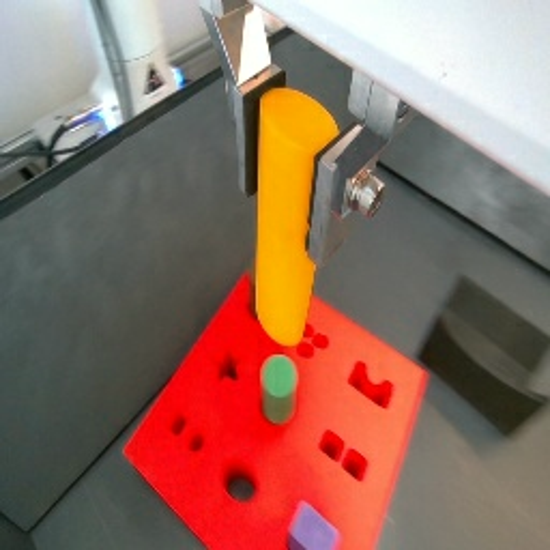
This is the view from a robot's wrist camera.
Query: Tell me if the spot at pixel (76, 59) is beyond 36 centimetres from the camera. (yes/no)
Result: yes
Query: Give the depth of the spot at pixel (65, 93) relative to the camera. Give it in centimetres. Round it. Say it as you would aloud.
Result: seventy-four centimetres
Query: How far is it from the spot at pixel (213, 271) over to the spot at pixel (24, 228)? Give it in centimetres. Round it. Say it as you would aloud.
Result: twenty-one centimetres
Query: I want to know how far the spot at pixel (209, 157) is from the camera. Give it in centimetres. Round it. Say it as you would aloud.
Result: forty-four centimetres
Query: Give the 3D distance separating the spot at pixel (209, 157) and the spot at pixel (102, 95). Give it in centimetres. Round it. Say it as you would aloud.
Result: twenty-seven centimetres
Query: Compared with the spot at pixel (76, 147), is the spot at pixel (24, 228) farther from the camera? (yes/no)
Result: no
Query: Between the spot at pixel (102, 95) and the spot at pixel (213, 271), which is at greater depth?
Result: the spot at pixel (102, 95)
